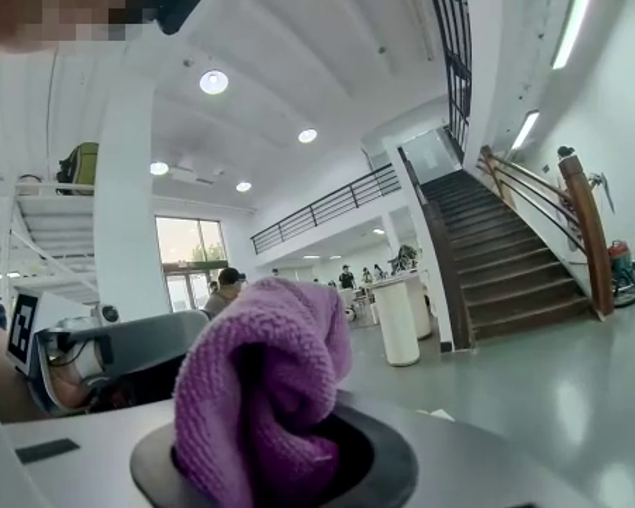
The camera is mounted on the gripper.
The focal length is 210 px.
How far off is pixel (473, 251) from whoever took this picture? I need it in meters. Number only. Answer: 2.52
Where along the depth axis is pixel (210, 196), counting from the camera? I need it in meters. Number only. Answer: 6.82
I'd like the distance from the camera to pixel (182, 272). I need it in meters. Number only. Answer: 5.96
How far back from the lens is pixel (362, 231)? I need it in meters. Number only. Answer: 6.77
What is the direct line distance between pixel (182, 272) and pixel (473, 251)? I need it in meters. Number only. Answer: 7.25
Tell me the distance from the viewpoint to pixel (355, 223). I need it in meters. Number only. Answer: 6.24
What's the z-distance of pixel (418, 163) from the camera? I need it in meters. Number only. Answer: 6.77
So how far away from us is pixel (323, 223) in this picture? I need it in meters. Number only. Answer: 6.80
